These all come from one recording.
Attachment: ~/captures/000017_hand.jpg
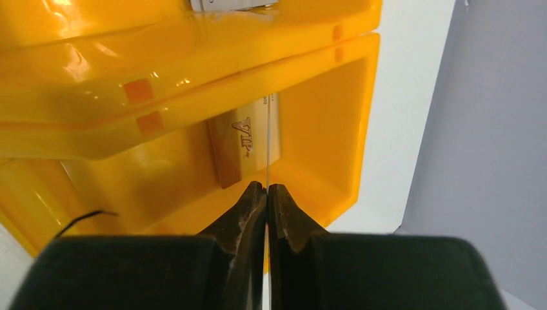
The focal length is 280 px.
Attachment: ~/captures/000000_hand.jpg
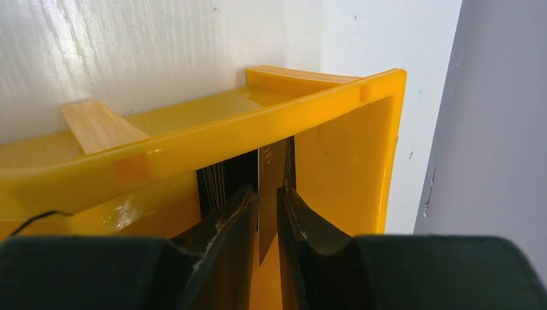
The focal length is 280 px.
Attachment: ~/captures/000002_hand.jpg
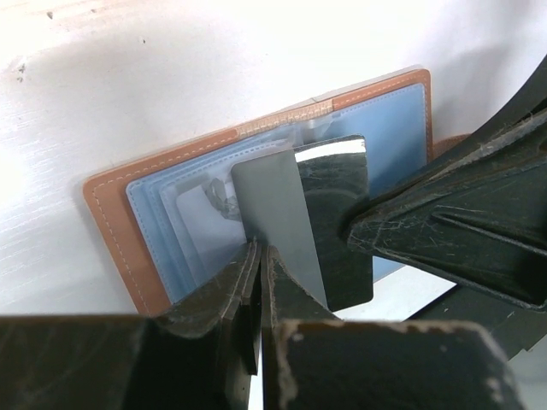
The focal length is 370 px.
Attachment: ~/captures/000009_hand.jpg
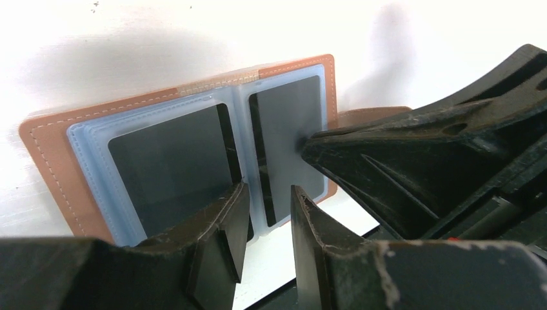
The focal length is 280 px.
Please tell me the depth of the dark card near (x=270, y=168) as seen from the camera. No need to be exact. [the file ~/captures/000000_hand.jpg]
about 16 cm

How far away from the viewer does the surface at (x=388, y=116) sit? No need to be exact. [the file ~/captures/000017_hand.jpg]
about 36 cm

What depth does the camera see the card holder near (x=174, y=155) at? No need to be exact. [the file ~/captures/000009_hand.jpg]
about 13 cm

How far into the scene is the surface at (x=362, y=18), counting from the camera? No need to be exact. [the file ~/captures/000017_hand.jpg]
about 13 cm

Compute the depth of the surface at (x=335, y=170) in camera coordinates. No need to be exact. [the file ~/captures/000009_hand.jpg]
about 16 cm

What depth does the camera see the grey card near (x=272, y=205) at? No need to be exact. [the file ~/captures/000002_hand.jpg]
about 15 cm

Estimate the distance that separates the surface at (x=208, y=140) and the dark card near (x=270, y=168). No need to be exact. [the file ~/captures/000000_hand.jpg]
about 9 cm

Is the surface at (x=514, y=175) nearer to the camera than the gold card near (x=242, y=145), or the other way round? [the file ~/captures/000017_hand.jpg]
the gold card near (x=242, y=145)

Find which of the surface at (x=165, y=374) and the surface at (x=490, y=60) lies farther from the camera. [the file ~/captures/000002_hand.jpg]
the surface at (x=490, y=60)

